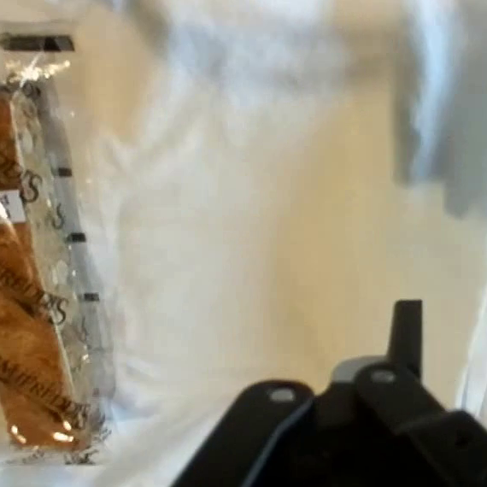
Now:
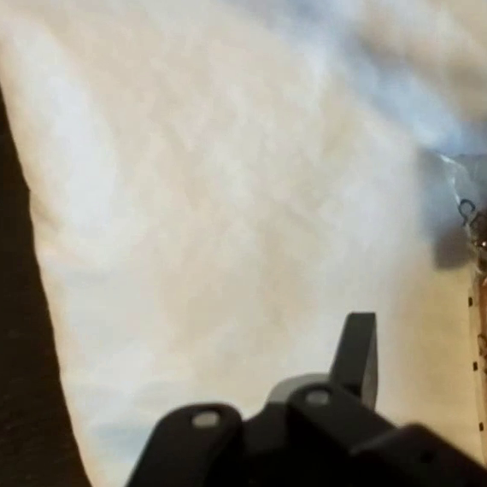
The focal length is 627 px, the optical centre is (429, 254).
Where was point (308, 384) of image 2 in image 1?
on the gripper
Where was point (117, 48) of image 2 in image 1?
out of view
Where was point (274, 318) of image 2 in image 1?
out of view
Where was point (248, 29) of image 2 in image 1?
out of view
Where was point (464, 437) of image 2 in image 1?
out of view
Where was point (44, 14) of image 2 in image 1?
out of view
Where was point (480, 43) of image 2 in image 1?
out of view
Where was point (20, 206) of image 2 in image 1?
out of view
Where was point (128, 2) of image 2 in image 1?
out of view
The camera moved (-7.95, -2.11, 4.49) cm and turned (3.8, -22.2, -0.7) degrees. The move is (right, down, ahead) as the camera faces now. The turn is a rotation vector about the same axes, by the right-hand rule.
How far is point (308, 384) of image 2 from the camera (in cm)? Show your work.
In image 1: it moves with the camera, so can't triangulate
Estimated depth ≈ 11.7 cm
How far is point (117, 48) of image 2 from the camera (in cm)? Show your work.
In image 1: out of view, so can't triangulate
Estimated depth ≈ 16.9 cm
